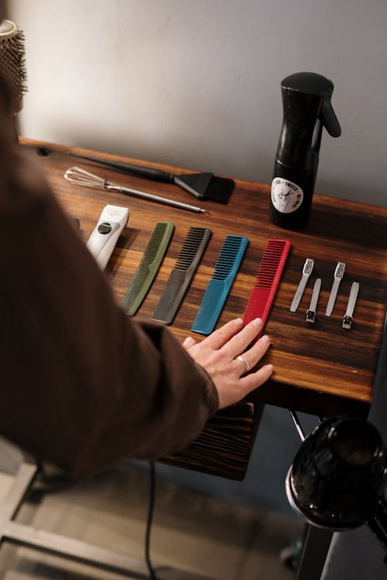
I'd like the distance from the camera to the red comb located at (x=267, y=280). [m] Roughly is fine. 1.4
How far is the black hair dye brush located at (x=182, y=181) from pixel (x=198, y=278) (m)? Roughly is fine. 0.2
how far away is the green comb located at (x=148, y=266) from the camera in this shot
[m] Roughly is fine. 1.4
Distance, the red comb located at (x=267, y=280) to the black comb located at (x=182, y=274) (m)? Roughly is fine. 0.1
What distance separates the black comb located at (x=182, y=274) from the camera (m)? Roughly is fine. 1.4
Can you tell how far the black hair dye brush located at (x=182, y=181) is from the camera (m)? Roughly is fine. 1.5
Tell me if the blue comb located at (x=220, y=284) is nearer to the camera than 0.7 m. No.
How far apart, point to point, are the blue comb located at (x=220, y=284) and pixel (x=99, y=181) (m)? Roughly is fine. 0.3
